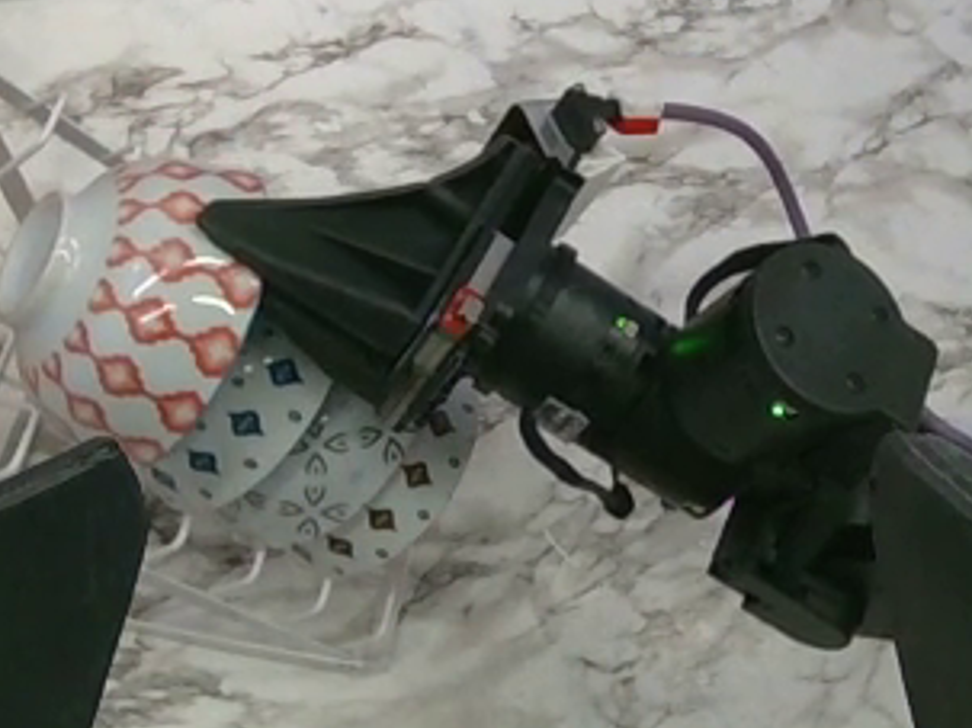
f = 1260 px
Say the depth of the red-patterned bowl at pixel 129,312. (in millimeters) 407 mm.
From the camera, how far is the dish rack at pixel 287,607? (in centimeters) 58.7 cm.
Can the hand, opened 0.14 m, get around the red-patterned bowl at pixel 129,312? Yep.
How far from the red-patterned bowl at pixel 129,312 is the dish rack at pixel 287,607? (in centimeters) 22.8 cm.
